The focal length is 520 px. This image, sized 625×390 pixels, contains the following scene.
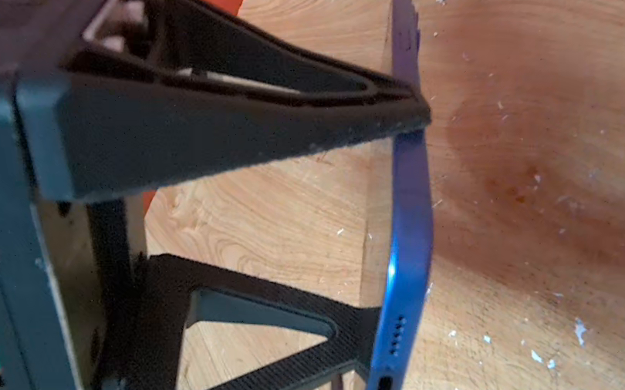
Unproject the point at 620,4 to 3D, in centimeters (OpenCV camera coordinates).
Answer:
(12.5, -7.2, 19.7)

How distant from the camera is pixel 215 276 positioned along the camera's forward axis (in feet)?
0.60

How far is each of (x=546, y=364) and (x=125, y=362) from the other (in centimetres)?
13.7

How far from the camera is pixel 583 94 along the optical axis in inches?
7.80

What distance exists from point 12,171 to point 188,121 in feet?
0.10

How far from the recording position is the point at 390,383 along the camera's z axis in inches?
5.05

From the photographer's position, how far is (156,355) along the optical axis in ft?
0.52

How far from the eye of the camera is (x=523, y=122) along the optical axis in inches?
8.58

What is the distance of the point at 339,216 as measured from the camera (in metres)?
0.30

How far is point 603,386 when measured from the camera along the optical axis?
162 mm

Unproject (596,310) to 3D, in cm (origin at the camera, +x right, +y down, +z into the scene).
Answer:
(9.6, 3.6, 17.0)

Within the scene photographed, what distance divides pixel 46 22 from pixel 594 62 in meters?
0.19

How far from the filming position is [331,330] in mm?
166

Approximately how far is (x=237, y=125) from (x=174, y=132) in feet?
0.04

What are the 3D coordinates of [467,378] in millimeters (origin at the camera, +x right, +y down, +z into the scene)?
(61, 66, 202)

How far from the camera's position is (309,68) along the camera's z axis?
13.2 centimetres

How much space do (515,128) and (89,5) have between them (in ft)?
0.58
